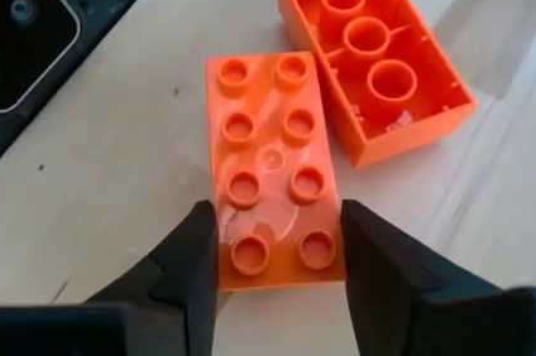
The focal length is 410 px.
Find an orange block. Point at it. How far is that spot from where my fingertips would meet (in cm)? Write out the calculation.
Where the fingertips would meet: at (275, 219), depth ≈ 10.9 cm
Orange block: at (281, 250), depth ≈ 9.7 cm
Forward = object depth - fingertip depth = 9.7 - 10.9 = -1.2 cm
Right of the fingertips ≈ 0.0 cm
Down from the fingertips ≈ 0.5 cm
Straight-line distance = √(forward² + right² + down²) = √((-1.2)² + 0.0² + 0.5²) = 1.3 cm
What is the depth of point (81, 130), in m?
0.142
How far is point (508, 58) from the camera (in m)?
0.136
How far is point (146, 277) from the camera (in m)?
0.068
